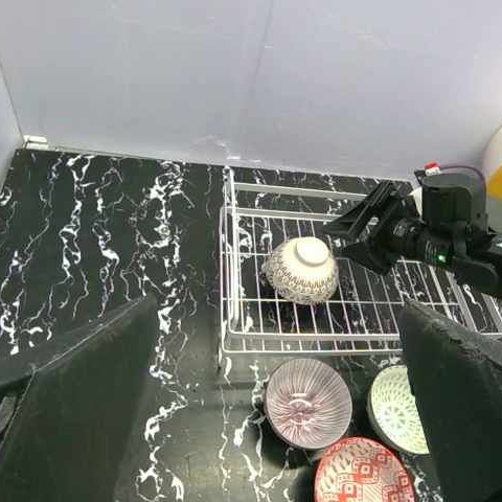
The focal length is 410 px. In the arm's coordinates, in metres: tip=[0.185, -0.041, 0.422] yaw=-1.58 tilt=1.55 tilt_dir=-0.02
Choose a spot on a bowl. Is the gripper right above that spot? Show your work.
Bowl: at (306, 403)
Where the gripper would land: (188, 493)
Offset right in the image: about 0.139 m
Offset up in the image: about 0.110 m
Image right, in the arm's axes = (cos(yaw), sin(yaw)) = (cos(-1.58), sin(-1.58)) = (-0.009, -1.000)
Image up, in the arm's axes = (-sin(yaw), cos(yaw)) = (1.000, -0.009)
Move = offset right * image right + offset up * image up = 0.139 * (-0.009, -1.000) + 0.110 * (1.000, -0.009) = (0.109, -0.140) m
Target = tip + move = (0.185, -0.041) + (0.109, -0.140) = (0.294, -0.181) m
Length of the move = sqrt(0.109^2 + (-0.140)^2) = 0.177 m
Lined up (within 0.02 m)? 0.177 >= 0.02, so no
